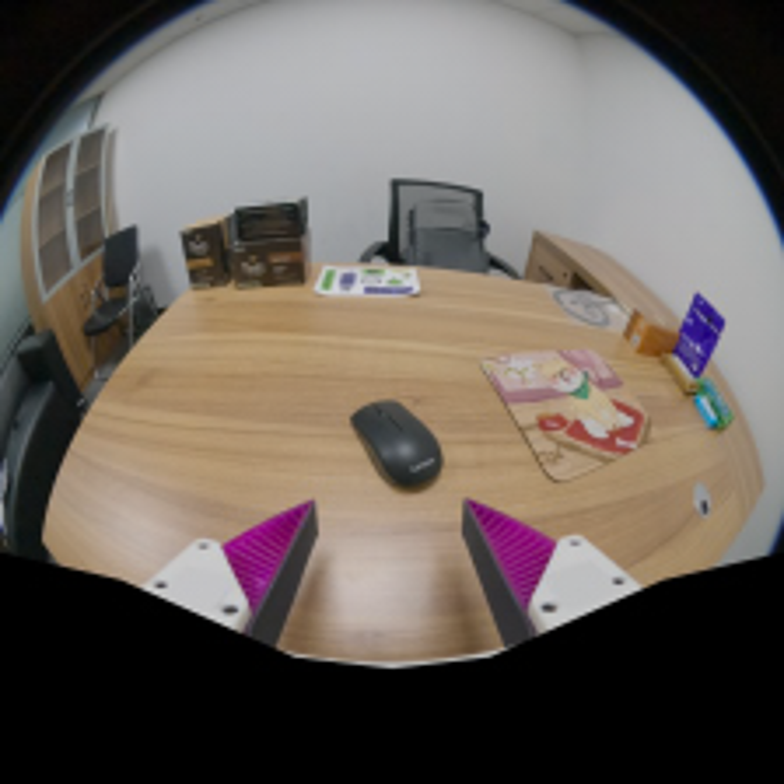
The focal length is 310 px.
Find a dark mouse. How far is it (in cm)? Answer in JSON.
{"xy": [400, 446], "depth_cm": 27.2}
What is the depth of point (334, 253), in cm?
166.0
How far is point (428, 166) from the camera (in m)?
1.30
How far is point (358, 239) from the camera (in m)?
1.61
